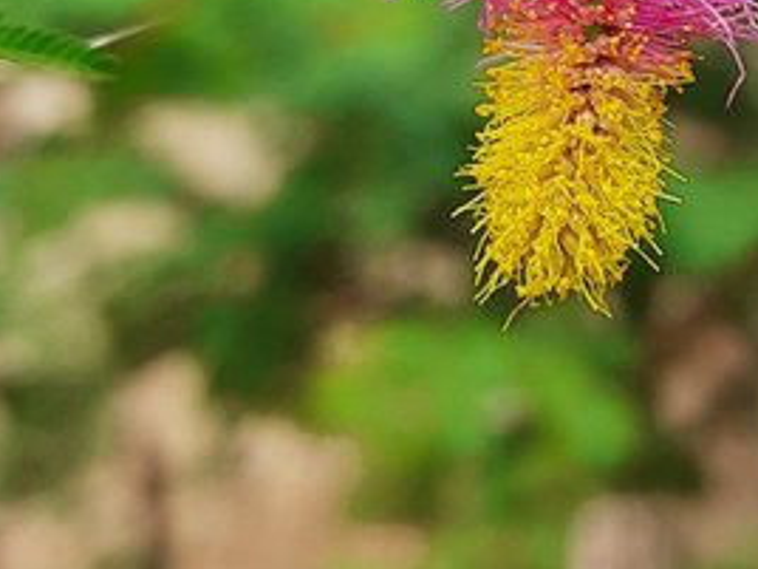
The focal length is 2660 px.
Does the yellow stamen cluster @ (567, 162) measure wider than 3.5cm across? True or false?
False
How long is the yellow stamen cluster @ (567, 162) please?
2.1cm
